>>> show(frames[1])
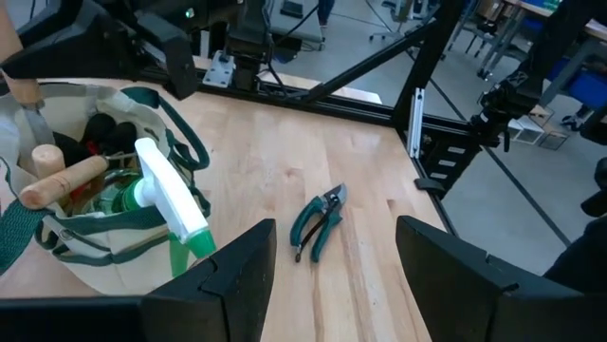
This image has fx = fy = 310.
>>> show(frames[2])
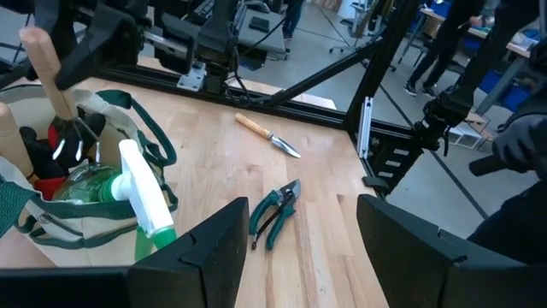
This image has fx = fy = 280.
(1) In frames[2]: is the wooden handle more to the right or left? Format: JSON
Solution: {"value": "left"}
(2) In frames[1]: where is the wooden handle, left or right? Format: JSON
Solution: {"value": "left"}
